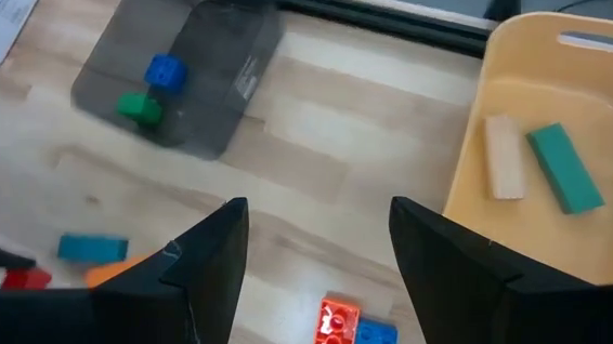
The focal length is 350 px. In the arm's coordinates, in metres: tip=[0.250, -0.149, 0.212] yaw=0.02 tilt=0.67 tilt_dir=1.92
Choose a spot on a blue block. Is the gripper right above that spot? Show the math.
Blue block: pixel (376, 334)
Spot straight below the gripper: (368, 241)
Offset right in the picture ≈ 0.004 m
Offset up in the picture ≈ -0.074 m
Picture right, in the arm's axes = (cos(yaw), sin(yaw)) = (cos(0.02), sin(0.02)) = (1.000, 0.020)
Picture up, in the arm's axes = (-sin(yaw), cos(yaw)) = (-0.020, 1.000)
Move = offset right × picture right + offset up × picture up = 0.004 × (1.000, 0.020) + (-0.074) × (-0.020, 1.000) = (0.005, -0.074) m
Goal = tip + move = (0.250, -0.149) + (0.005, -0.074) = (0.255, -0.223) m
Length of the move = √(0.005² + (-0.074)²) = 0.074 m
Lined up (within 0.02 m)? 0.074 ≥ 0.02, so no
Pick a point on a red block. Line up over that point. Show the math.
Red block: pixel (31, 278)
Spot straight below the gripper: (368, 241)
Offset right in the picture ≈ -0.279 m
Offset up in the picture ≈ -0.032 m
Picture right, in the arm's axes = (cos(yaw), sin(yaw)) = (cos(0.02), sin(0.02)) = (1.000, 0.020)
Picture up, in the arm's axes = (-sin(yaw), cos(yaw)) = (-0.020, 1.000)
Move = offset right × picture right + offset up × picture up = -0.279 × (1.000, 0.020) + (-0.032) × (-0.020, 1.000) = (-0.278, -0.038) m
Goal = tip + move = (0.250, -0.149) + (-0.278, -0.038) = (-0.028, -0.187) m
Length of the move = √((-0.278)² + (-0.038)²) = 0.281 m
Already lined up (within 0.02 m)? 0.281 ≥ 0.02, so no
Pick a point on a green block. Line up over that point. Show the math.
Green block: pixel (573, 186)
Spot straight below the gripper: (368, 241)
Offset right in the picture ≈ 0.165 m
Offset up in the picture ≈ 0.040 m
Picture right, in the arm's axes = (cos(yaw), sin(yaw)) = (cos(0.02), sin(0.02)) = (1.000, 0.020)
Picture up, in the arm's axes = (-sin(yaw), cos(yaw)) = (-0.020, 1.000)
Move = offset right × picture right + offset up × picture up = 0.165 × (1.000, 0.020) + 0.040 × (-0.020, 1.000) = (0.164, 0.043) m
Goal = tip + move = (0.250, -0.149) + (0.164, 0.043) = (0.414, -0.106) m
Length of the move = √(0.164² + 0.043²) = 0.170 m
Already lined up (within 0.02 m)? 0.170 ≥ 0.02, so no
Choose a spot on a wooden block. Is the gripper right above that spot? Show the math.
Wooden block: pixel (504, 154)
Spot straight below the gripper: (368, 241)
Offset right in the picture ≈ 0.117 m
Offset up in the picture ≈ 0.071 m
Picture right, in the arm's axes = (cos(yaw), sin(yaw)) = (cos(0.02), sin(0.02)) = (1.000, 0.020)
Picture up, in the arm's axes = (-sin(yaw), cos(yaw)) = (-0.020, 1.000)
Move = offset right × picture right + offset up × picture up = 0.117 × (1.000, 0.020) + 0.071 × (-0.020, 1.000) = (0.116, 0.073) m
Goal = tip + move = (0.250, -0.149) + (0.116, 0.073) = (0.366, -0.076) m
Length of the move = √(0.116² + 0.073²) = 0.137 m
Lined up (within 0.02 m)? 0.137 ≥ 0.02, so no
